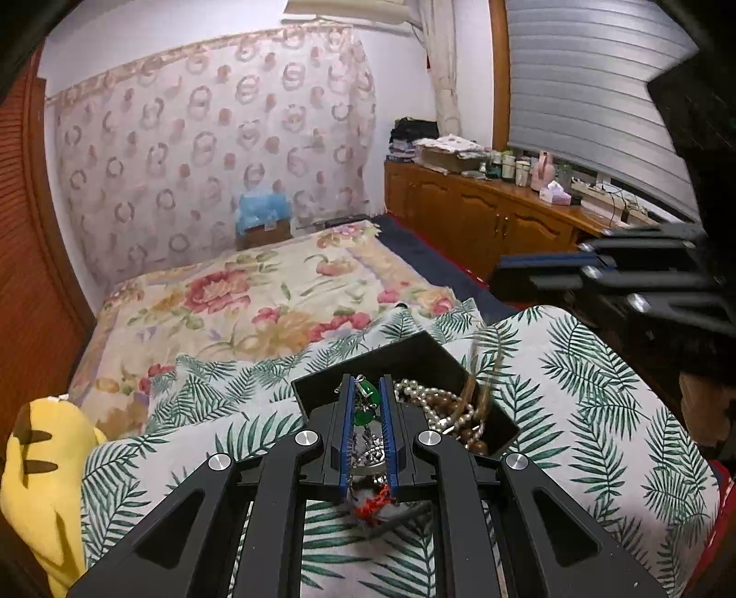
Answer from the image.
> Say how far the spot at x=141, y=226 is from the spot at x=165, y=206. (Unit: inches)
Roughly 8.5 inches.
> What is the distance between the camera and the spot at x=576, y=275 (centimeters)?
I'd say 8.9 centimeters.
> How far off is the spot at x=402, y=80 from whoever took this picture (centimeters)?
162.0 centimeters, roughly.
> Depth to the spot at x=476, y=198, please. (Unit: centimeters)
The depth is 138.3 centimeters.
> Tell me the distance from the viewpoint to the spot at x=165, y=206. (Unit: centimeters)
It's about 139.1 centimeters away.
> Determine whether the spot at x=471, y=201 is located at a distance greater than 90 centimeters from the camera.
Yes.
